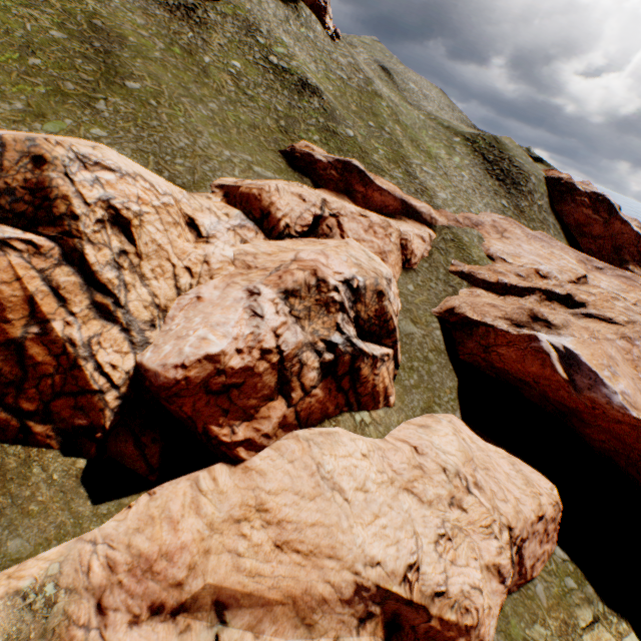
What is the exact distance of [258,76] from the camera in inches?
1446

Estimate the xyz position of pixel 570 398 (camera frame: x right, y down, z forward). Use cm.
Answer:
(1780, 553, 2283)

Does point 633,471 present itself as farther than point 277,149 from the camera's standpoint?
No

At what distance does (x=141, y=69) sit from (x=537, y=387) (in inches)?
1655

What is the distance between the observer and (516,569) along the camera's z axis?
17.3m

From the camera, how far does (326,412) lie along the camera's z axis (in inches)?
669

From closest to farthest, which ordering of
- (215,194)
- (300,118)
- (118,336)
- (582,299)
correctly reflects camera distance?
(118,336)
(215,194)
(582,299)
(300,118)

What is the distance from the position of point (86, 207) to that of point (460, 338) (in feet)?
86.8

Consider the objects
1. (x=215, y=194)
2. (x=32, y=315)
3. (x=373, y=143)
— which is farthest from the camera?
(x=373, y=143)

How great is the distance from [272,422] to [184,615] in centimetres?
723

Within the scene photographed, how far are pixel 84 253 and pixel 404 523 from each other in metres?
18.1

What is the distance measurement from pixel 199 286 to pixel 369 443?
1265cm

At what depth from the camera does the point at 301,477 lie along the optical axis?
14312 mm

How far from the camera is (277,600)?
39.3 feet

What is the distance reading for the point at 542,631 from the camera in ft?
56.0

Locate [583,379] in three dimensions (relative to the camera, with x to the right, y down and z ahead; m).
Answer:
(18.48, 4.12, 22.53)

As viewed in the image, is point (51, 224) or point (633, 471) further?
point (633, 471)

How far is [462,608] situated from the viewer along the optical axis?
12.8 m

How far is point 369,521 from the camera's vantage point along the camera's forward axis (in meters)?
14.3

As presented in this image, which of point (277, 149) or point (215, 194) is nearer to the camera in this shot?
point (215, 194)

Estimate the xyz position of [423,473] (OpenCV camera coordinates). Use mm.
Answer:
(5270, 7841, 16453)

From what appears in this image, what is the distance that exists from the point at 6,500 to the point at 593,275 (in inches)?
2290

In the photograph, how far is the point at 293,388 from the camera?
1560 centimetres
